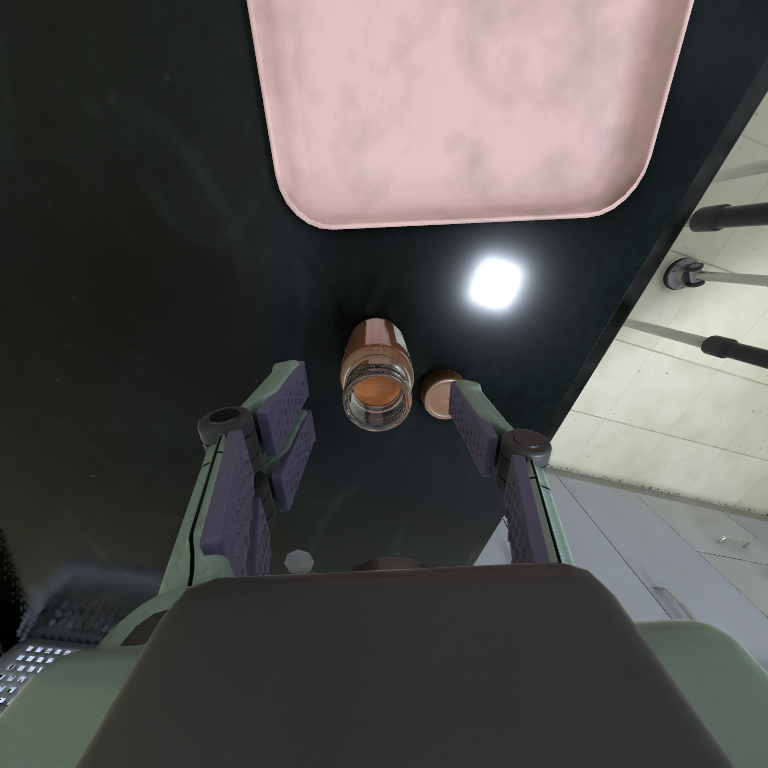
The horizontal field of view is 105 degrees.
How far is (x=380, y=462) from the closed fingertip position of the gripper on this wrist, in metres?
0.163

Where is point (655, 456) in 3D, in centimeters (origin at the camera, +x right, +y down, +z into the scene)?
(118.1, 31.5, 127.0)

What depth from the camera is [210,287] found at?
212 millimetres

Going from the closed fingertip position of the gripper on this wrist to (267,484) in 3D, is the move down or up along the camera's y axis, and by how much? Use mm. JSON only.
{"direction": "down", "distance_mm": 21}

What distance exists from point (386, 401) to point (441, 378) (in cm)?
7.4

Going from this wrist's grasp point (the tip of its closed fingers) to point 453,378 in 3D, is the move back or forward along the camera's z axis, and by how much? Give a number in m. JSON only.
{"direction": "forward", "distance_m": 0.098}

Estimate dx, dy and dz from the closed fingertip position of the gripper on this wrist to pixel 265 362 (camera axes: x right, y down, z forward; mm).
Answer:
(-95, -32, 105)

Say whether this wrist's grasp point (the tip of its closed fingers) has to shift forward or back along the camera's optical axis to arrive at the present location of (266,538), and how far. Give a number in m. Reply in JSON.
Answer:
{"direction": "back", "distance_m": 0.038}

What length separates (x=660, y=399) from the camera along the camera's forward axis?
1.151 m

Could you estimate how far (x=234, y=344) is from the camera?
230 mm

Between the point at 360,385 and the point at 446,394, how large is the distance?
0.299 ft

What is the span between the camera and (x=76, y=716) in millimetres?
29

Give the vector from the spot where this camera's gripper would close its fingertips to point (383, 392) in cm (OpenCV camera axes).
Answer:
(0.1, -0.9, 3.8)

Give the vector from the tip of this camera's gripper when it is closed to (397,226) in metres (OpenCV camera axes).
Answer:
(0.010, -0.113, 0.050)

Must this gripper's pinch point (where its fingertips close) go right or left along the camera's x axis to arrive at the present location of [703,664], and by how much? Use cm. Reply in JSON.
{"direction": "right", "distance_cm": 3.6}

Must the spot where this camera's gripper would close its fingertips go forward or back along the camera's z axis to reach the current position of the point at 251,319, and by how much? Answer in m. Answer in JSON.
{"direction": "forward", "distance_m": 0.090}

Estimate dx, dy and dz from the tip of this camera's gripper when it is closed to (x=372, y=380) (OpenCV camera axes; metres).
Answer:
(-0.005, -0.016, 0.035)

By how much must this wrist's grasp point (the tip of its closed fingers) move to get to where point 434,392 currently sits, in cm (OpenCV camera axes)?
(4.2, -0.7, 10.1)

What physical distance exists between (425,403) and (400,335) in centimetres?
6.4

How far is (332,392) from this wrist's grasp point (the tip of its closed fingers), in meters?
0.126
